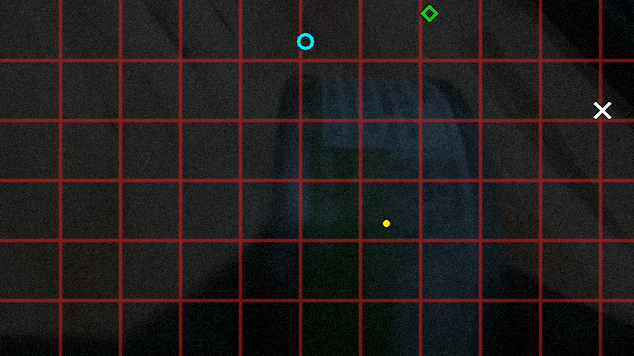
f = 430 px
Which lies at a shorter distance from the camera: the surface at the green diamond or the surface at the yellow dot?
The surface at the yellow dot
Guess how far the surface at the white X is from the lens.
17.5 centimeters
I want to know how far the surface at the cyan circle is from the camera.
17.5 centimeters
